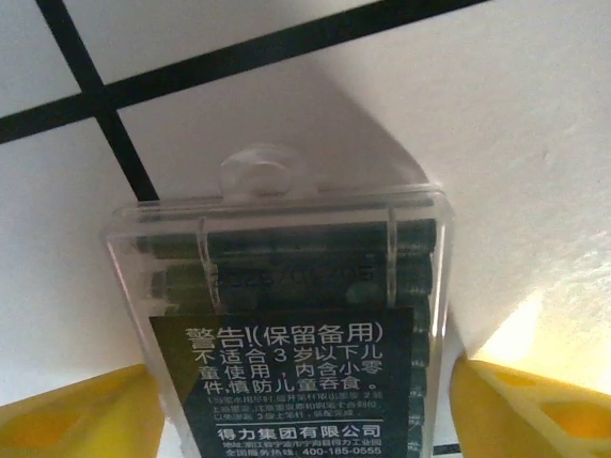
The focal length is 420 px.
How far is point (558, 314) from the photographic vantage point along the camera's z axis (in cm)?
8.2

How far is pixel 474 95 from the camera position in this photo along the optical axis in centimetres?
6.2

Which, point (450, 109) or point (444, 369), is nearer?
point (450, 109)

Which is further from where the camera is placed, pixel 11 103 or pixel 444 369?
pixel 444 369

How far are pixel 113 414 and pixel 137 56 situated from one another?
5.9cm

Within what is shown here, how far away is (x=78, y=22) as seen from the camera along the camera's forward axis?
0.06m

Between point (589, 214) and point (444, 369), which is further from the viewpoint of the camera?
point (444, 369)

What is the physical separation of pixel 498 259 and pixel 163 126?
2.44 inches

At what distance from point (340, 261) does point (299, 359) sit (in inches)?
0.87

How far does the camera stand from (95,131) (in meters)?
0.07

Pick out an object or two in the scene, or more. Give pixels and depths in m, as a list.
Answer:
- black label (297, 343): 0.075 m

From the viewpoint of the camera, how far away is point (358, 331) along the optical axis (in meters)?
0.07

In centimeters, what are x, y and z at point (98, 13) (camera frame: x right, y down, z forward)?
(-3.0, -3.1, 5.9)

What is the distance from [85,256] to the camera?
0.265ft

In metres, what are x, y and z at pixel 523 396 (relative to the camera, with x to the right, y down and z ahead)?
(0.037, 0.029, 0.072)

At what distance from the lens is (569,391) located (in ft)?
0.24

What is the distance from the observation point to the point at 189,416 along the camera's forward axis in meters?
0.09

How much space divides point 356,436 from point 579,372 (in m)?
0.05
